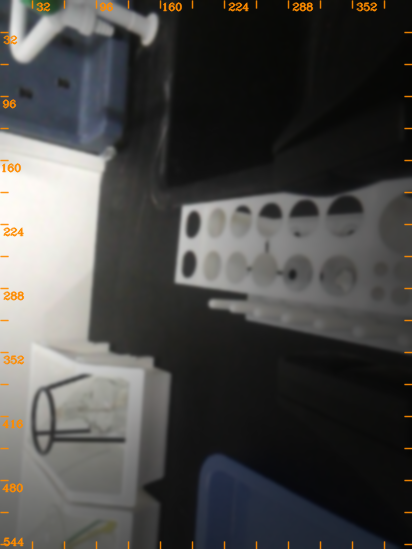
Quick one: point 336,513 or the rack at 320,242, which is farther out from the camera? point 336,513
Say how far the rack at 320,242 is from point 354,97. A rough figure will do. approximately 18 centimeters
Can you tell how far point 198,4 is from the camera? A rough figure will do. approximately 61 centimeters
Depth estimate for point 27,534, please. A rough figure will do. approximately 63 centimeters
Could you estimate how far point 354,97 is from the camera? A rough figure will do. approximately 8 centimeters
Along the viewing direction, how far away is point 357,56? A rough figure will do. approximately 8 centimeters
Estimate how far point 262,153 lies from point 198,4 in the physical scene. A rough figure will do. approximately 23 centimeters
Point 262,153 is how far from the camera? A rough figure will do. approximately 69 centimeters
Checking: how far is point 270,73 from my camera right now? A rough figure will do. approximately 69 centimeters
